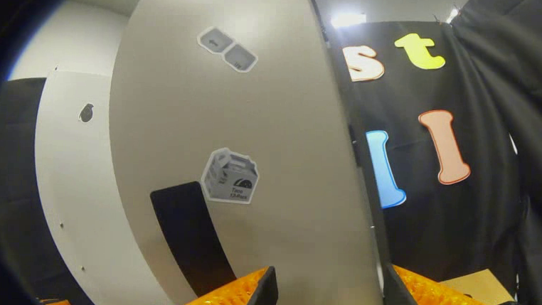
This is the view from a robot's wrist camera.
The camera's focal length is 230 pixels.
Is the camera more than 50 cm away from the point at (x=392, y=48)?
Yes.

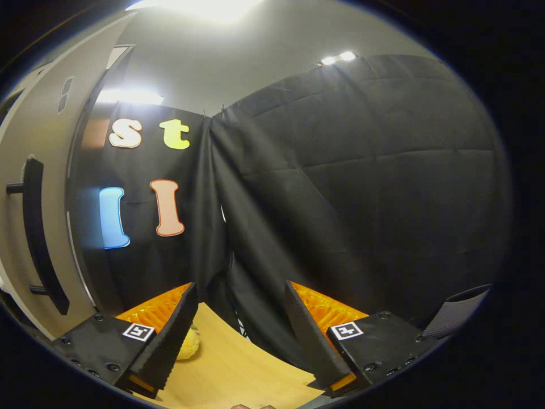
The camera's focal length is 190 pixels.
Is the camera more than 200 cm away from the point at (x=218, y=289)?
No.

